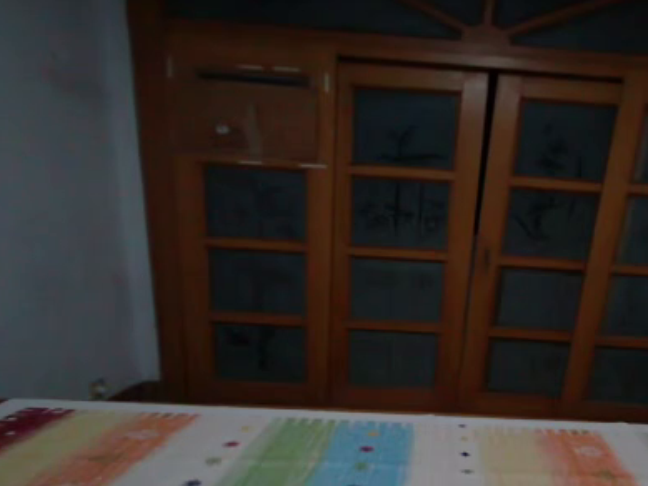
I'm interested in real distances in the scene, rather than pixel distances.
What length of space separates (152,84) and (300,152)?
59.3cm

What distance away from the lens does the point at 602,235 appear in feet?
6.628

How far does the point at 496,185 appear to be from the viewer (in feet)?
6.989

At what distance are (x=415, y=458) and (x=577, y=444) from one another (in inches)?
10.90

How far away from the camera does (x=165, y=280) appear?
8.323 ft

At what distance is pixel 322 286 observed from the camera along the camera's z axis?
2.361m

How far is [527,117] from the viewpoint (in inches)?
80.77

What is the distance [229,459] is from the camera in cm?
71.2

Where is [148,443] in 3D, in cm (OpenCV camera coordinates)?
(-25.4, 38.9, 78.7)

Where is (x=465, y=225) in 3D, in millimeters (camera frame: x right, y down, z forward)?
(595, -106, 2198)

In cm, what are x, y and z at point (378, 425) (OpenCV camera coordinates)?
(8.3, 39.9, 81.3)

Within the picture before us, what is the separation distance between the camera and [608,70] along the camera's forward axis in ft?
6.328

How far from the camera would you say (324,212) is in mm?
2304

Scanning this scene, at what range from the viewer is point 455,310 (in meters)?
2.263
